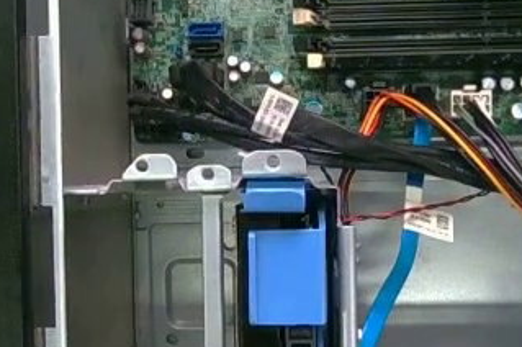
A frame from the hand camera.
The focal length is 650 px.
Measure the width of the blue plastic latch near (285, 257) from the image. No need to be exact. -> 2 centimetres
